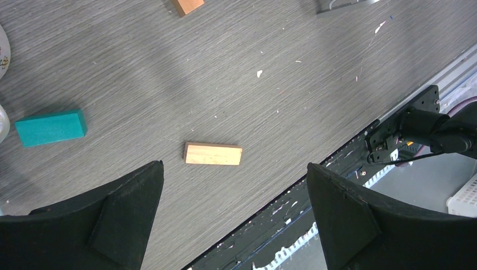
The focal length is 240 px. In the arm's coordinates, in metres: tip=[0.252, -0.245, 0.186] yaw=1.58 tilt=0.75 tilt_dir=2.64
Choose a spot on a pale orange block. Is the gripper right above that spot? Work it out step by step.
Pale orange block: at (212, 154)
Going straight down, the gripper lands at: (178, 121)
Offset right in the picture ≈ 0.040 m
Offset up in the picture ≈ -0.043 m
Picture right, in the arm's axes = (cos(yaw), sin(yaw)) = (cos(1.58), sin(1.58)) = (-0.009, 1.000)
Picture up, in the arm's axes = (-sin(yaw), cos(yaw)) = (-1.000, -0.009)
Move = offset right × picture right + offset up × picture up = 0.040 × (-0.009, 1.000) + (-0.043) × (-1.000, -0.009) = (0.043, 0.040) m
Target = tip + move = (0.252, -0.245) + (0.043, 0.040) = (0.295, -0.205) m
Distance to move = √(0.043² + 0.040²) = 0.059 m
Lined up (within 0.02 m)? 0.059 ≥ 0.02, so no
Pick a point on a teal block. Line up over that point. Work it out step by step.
Teal block: at (57, 126)
Going straight down, the gripper lands at: (178, 121)
Offset right in the picture ≈ -0.119 m
Offset up in the picture ≈ 0.008 m (measured in the arm's xy plane; from this camera angle, the point appears below the landing spot)
Picture right, in the arm's axes = (cos(yaw), sin(yaw)) = (cos(1.58), sin(1.58)) = (-0.009, 1.000)
Picture up, in the arm's axes = (-sin(yaw), cos(yaw)) = (-1.000, -0.009)
Move = offset right × picture right + offset up × picture up = -0.119 × (-0.009, 1.000) + 0.008 × (-1.000, -0.009) = (-0.007, -0.119) m
Target = tip + move = (0.252, -0.245) + (-0.007, -0.119) = (0.245, -0.364) m
Distance to move = √((-0.007)² + (-0.119)²) = 0.119 m
Lined up before the move (within 0.02 m)? 0.119 ≥ 0.02, so no
